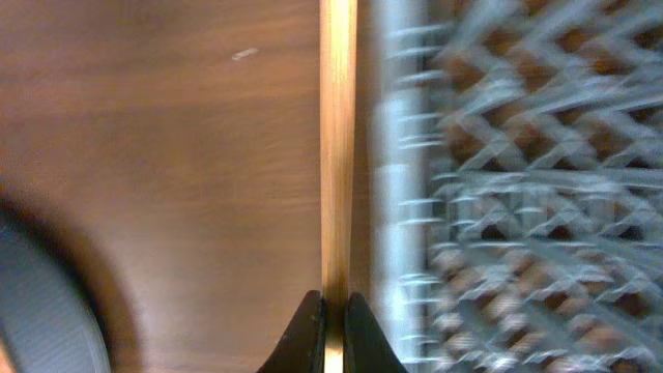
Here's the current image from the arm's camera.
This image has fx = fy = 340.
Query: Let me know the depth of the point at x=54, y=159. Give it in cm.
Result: The range from the camera to the point at x=54, y=159 is 32.9 centimeters.
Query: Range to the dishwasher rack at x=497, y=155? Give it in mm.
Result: Seen from the camera, the dishwasher rack at x=497, y=155 lies at a depth of 271 millimeters.
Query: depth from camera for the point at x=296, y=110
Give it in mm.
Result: In this image, the depth of the point at x=296, y=110 is roughly 301 millimeters.
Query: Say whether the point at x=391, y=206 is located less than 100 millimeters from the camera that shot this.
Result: No
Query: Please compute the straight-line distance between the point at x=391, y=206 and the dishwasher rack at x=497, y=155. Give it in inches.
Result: A straight line from the point at x=391, y=206 to the dishwasher rack at x=497, y=155 would be 3.7 inches long.
